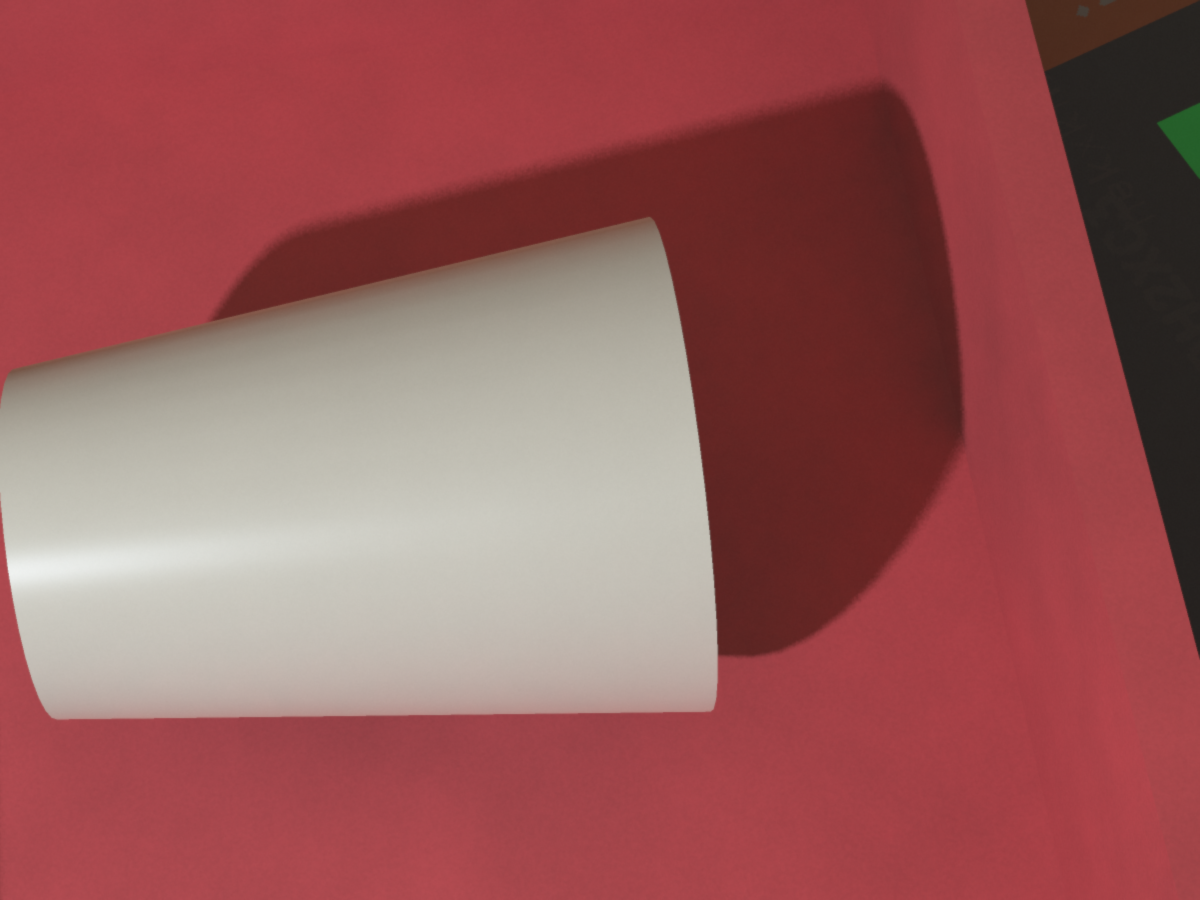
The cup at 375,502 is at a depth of 15 in.
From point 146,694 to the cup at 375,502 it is 2 in.
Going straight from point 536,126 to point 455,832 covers 6 in.
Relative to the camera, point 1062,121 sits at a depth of 20 in.
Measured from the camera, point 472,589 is 16 in away.
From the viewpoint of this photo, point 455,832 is 18 in away.
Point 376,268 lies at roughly 20 in from the camera.
